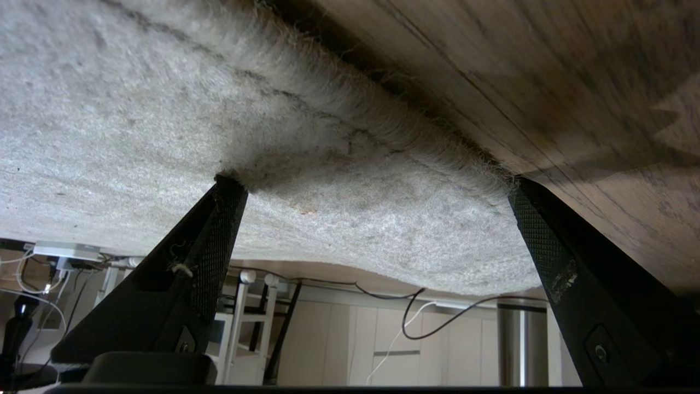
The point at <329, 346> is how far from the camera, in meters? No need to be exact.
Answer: Approximately 2.00 m.
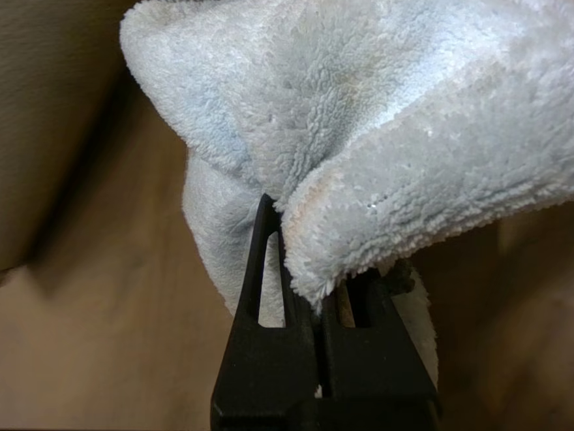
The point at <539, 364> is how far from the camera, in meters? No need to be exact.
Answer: Approximately 0.17 m.
